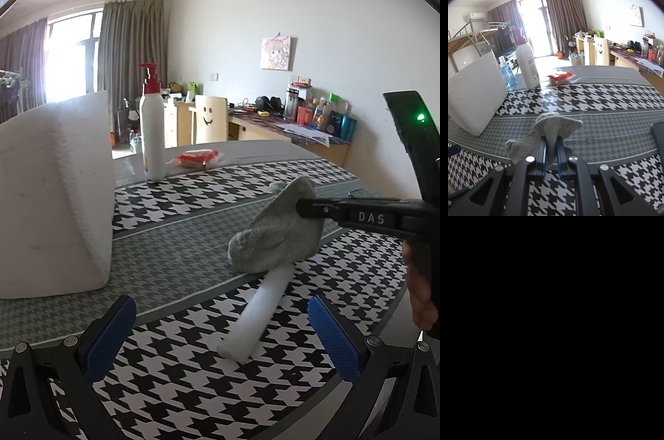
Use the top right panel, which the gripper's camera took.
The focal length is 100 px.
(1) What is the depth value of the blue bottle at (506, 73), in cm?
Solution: Roughly 32.9 centimeters.
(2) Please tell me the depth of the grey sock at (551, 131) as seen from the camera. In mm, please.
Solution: Roughly 110 millimeters.
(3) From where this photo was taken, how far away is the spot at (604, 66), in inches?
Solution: Roughly 15.7 inches.
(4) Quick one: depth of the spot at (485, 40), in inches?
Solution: Roughly 52.4 inches.
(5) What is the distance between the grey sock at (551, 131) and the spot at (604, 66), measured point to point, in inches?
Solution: Roughly 16.8 inches.
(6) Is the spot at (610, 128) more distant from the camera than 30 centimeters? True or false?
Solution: False.
